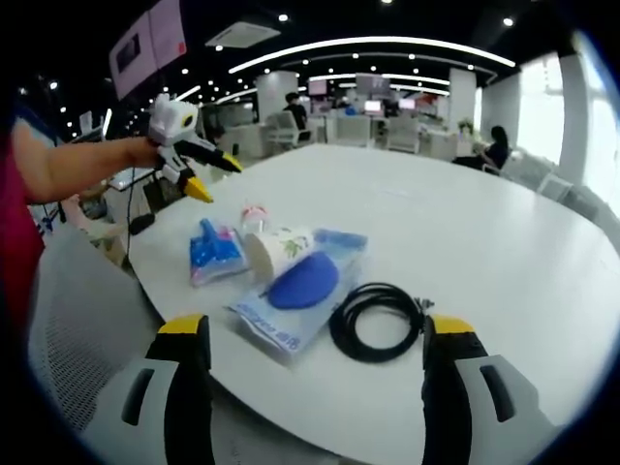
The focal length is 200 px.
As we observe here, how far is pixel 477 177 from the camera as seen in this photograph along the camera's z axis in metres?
0.708

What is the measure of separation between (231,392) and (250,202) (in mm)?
457

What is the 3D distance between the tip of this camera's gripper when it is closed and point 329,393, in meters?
0.111

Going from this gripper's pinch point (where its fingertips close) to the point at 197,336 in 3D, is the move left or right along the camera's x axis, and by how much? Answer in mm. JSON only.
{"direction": "left", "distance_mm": 65}

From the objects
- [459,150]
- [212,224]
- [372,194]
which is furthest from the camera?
[459,150]

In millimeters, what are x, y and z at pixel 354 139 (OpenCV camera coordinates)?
(514, -1149, 2453)

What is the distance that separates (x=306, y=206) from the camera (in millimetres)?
494

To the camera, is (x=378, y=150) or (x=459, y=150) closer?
(x=378, y=150)

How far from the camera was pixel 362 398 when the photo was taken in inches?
5.73

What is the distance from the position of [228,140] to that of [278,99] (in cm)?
177.7

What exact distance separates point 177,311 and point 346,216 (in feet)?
1.225

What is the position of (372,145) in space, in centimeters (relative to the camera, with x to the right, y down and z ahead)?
(76.0, -108.5, 245.9)

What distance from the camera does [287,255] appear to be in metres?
0.246

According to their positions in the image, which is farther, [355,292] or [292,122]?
[292,122]

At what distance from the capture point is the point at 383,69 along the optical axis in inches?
171.43

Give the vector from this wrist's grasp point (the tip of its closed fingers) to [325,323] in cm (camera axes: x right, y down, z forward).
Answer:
(0.3, 5.9, 10.2)

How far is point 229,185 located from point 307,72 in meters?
5.897

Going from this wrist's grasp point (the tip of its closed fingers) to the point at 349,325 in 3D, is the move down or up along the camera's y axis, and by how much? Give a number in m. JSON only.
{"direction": "down", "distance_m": 0.056}

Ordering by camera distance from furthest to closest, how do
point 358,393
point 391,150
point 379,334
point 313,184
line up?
1. point 391,150
2. point 313,184
3. point 379,334
4. point 358,393

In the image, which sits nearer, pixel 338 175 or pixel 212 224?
pixel 212 224

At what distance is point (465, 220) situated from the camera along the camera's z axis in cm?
40.6

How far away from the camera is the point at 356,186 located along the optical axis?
0.591 meters

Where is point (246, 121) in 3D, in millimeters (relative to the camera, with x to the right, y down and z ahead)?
(-1824, -2889, 4789)

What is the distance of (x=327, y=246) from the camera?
333 millimetres

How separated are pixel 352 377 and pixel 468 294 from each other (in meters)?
0.210

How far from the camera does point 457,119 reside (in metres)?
3.786

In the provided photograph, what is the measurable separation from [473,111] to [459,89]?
2.209 feet
